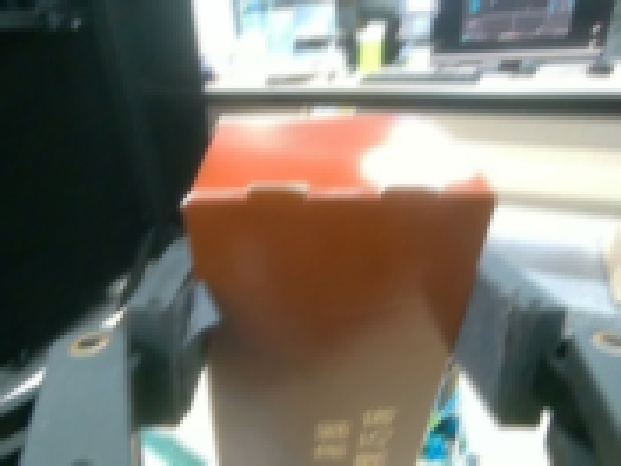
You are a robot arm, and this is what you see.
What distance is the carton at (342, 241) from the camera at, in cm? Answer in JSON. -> {"answer_cm": 8}
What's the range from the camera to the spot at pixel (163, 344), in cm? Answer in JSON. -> {"answer_cm": 7}
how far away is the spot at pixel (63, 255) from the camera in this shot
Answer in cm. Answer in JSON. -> {"answer_cm": 132}
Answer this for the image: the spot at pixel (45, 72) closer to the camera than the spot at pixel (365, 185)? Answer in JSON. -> {"answer": false}
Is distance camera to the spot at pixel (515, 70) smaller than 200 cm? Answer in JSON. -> {"answer": true}
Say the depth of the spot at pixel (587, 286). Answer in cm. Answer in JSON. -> {"answer_cm": 166}
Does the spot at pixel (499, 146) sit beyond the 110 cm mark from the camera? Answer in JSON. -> {"answer": true}
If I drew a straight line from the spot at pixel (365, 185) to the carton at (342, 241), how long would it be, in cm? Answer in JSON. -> {"answer_cm": 1}
